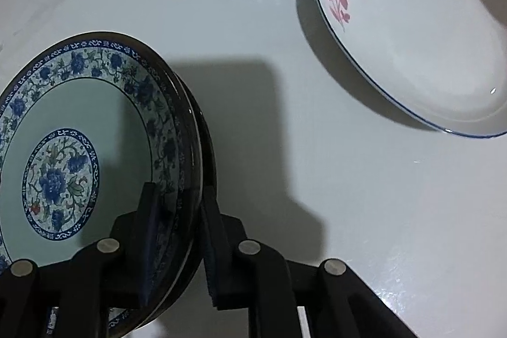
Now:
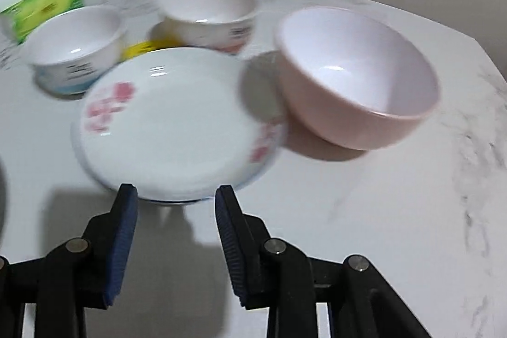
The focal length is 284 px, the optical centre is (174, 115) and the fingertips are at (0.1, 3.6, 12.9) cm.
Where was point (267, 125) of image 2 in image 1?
out of view
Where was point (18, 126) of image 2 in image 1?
[194, 18]
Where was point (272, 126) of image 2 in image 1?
out of view
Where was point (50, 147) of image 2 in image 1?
[263, 43]
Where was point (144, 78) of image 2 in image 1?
out of view
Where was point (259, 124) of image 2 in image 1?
[504, 28]
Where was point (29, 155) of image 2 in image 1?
[231, 57]
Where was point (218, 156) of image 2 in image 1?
[477, 64]
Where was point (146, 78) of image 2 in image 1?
out of view
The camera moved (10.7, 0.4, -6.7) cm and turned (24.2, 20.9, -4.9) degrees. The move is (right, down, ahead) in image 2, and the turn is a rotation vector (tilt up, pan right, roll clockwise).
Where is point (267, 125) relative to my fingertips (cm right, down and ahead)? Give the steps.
Same point in image 1: out of view, so can't triangulate
Estimated depth ≈ 22.0 cm
Right of the camera ≈ 7.4 cm
Down from the camera ≈ 0.8 cm
Offset = (right, down, depth) - fingertips = (7.4, 0.8, 22.0) - (0.1, 3.6, 12.9) = (7.3, -2.8, 9.1) cm
Would closing now pinch that exact spot? no
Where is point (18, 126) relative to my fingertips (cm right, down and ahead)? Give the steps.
Same point in image 1: (194, 18)
Lens distortion: too large to triangulate
Estimated depth ≈ 26.6 cm
Right of the camera ≈ -16.4 cm
Down from the camera ≈ 1.1 cm
Offset = (right, down, depth) - fingertips = (-16.4, 1.1, 26.6) - (0.1, 3.6, 12.9) = (-16.5, -2.5, 13.7) cm
Would closing now pinch that exact spot? no
